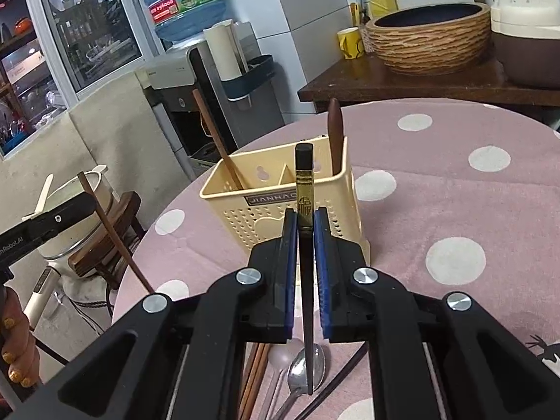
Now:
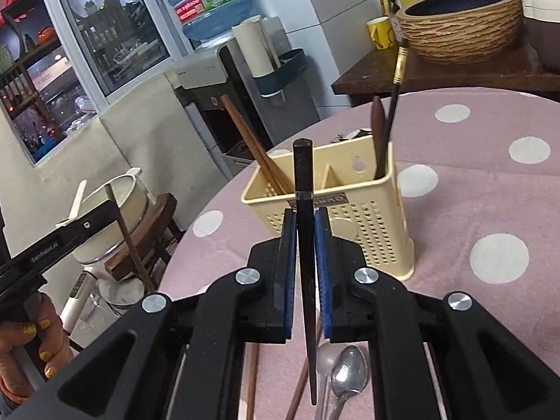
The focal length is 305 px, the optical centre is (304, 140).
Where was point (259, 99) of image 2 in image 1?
[226, 103]
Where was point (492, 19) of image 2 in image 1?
[460, 32]
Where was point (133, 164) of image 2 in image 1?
[100, 161]
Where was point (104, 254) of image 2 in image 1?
[68, 249]
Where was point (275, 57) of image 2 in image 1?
[243, 62]
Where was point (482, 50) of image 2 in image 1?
[449, 62]
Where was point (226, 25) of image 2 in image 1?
[198, 27]
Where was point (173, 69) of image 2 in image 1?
[144, 68]
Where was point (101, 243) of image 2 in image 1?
[65, 238]
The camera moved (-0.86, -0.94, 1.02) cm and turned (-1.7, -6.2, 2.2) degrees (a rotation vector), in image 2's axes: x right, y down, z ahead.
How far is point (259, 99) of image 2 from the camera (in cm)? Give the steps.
Same point in image 1: (226, 103)
Lens distortion: small
With the camera's turn undone = (226, 103) rotated by (1.7, 6.2, -2.2) degrees = (259, 97)
Parallax in y = 97 - 99 = -2 px, too small to triangulate
Depth by eye ~ 94.4 cm
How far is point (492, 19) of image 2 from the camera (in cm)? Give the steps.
Same point in image 1: (460, 32)
Lens distortion: too large to triangulate
Depth by eye ~ 56.8 cm
